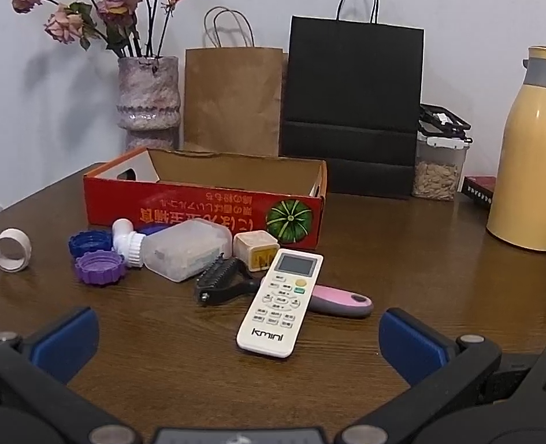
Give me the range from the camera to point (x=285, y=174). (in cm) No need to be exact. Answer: 75 cm
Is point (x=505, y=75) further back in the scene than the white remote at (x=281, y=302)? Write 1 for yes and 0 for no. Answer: 1
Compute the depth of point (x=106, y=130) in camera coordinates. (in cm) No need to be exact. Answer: 95 cm
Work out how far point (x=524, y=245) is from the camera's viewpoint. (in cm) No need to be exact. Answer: 59 cm
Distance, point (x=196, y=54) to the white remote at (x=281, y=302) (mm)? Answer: 644 mm
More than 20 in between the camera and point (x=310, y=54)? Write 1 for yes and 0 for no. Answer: 1
